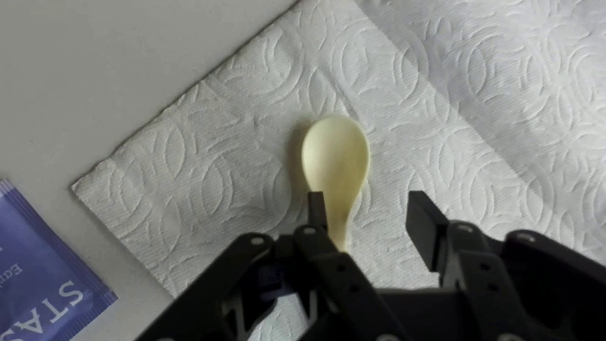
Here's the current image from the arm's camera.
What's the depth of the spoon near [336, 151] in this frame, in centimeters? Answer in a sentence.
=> From where the picture was taken, the spoon near [336, 151] is about 18.4 centimeters away.
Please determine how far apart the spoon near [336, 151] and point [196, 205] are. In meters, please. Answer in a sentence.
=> The Euclidean distance from the spoon near [336, 151] to point [196, 205] measures 0.078 meters.
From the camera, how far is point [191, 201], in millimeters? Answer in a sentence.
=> Point [191, 201] has a depth from the camera of 177 millimeters.
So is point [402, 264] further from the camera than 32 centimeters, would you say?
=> Nope
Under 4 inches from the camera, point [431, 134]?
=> Nope
